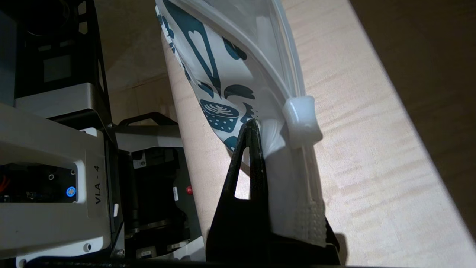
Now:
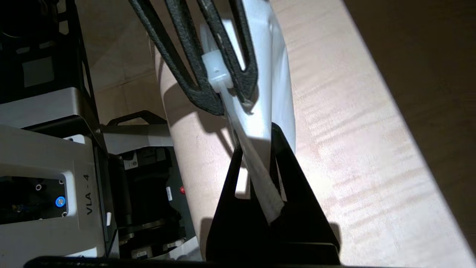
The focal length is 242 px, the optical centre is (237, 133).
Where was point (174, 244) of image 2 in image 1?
[179, 245]
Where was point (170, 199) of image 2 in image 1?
[176, 199]
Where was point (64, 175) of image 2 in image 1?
[76, 165]
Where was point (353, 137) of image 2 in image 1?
[356, 128]
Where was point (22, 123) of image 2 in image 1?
[41, 114]
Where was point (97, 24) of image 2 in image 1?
[114, 29]
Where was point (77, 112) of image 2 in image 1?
[91, 106]
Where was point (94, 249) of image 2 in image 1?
[100, 238]
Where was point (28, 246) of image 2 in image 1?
[40, 226]
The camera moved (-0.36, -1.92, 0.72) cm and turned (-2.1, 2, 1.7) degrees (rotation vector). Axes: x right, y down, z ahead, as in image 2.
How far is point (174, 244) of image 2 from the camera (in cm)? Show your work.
In image 1: (179, 245)
Lens distortion: small
Corrected for the turn = (179, 245) rotated by (2.1, -2, -1.7) degrees = (174, 237)
Disparity in y = 237 - 244 = -7 px, too small to triangulate
Depth ≈ 76.0 cm
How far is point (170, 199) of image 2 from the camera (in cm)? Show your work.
In image 1: (176, 199)
Lens distortion: small
Corrected for the turn = (176, 199) rotated by (2.1, -2, -1.7) degrees = (169, 192)
Disparity in y = 192 - 199 = -7 px, too small to triangulate
Depth ≈ 72.6 cm
